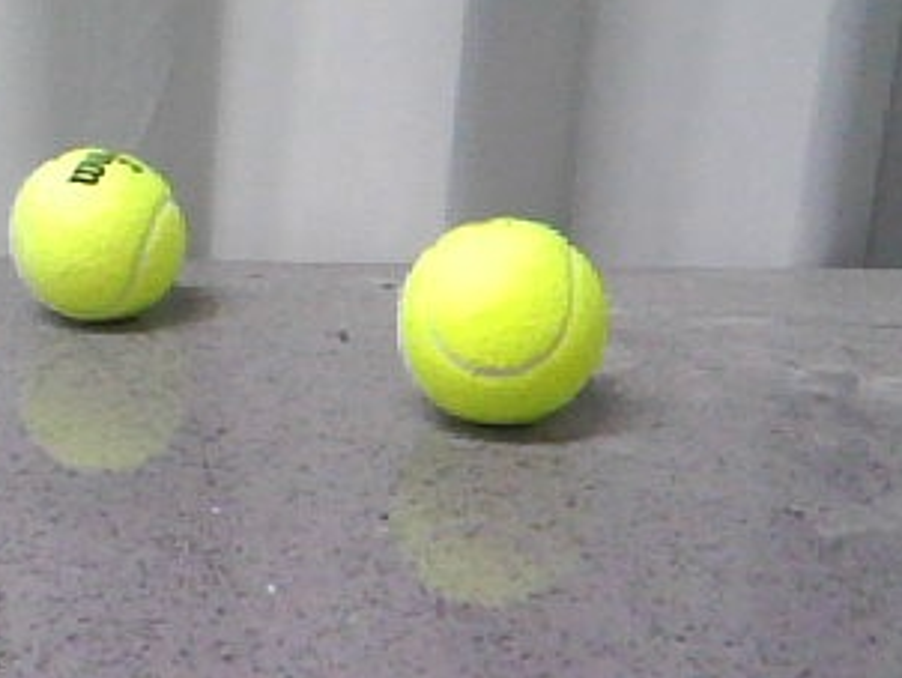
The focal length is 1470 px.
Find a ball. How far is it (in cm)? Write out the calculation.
Location: (500, 321)
Edges: (398, 322), (610, 322)
Size in pixels = 610 - 398 = 212 px
Physical size ≈ 6.7 cm
Depth = focal length × physical size / size in pixels = 1470 × 6.7 / 212 = 46.5 cm
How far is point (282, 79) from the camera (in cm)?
67.5
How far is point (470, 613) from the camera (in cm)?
36.0
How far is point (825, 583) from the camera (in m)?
0.380
